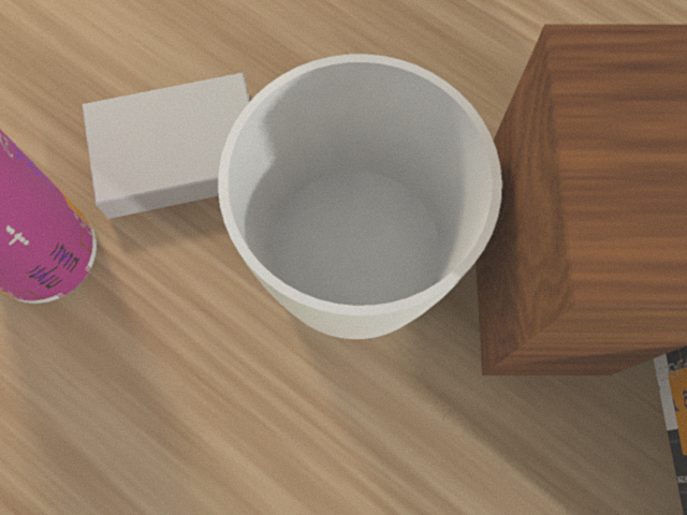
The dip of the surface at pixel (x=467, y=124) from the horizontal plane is 87°.
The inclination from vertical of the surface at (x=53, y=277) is 0°.
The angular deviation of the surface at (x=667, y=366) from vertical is 0°.
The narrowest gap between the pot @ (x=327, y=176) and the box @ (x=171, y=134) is 0.4 in.
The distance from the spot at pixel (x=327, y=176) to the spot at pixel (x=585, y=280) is 7.1 in.
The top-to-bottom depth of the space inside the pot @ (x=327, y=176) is 3.4 in.
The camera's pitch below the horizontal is 73°.
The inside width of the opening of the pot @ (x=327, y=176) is 3.9 in.
